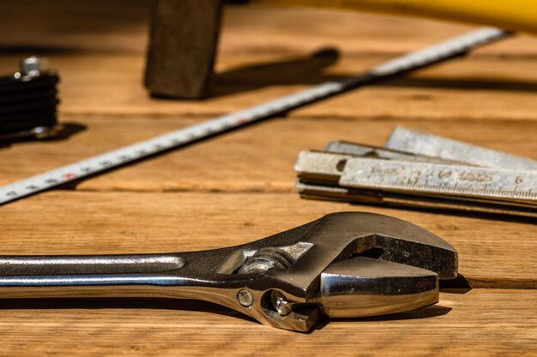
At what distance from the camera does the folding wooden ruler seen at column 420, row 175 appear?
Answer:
49.0 cm
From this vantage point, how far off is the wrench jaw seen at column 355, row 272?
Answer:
40.3 cm
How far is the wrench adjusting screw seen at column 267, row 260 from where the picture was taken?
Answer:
41.3 cm
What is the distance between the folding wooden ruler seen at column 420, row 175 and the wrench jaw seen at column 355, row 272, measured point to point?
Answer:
9.8 cm
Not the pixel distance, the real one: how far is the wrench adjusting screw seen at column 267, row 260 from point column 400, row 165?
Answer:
10.3 cm
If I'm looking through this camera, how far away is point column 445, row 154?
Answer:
53.9 cm
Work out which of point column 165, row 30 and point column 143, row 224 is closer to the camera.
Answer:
Point column 143, row 224
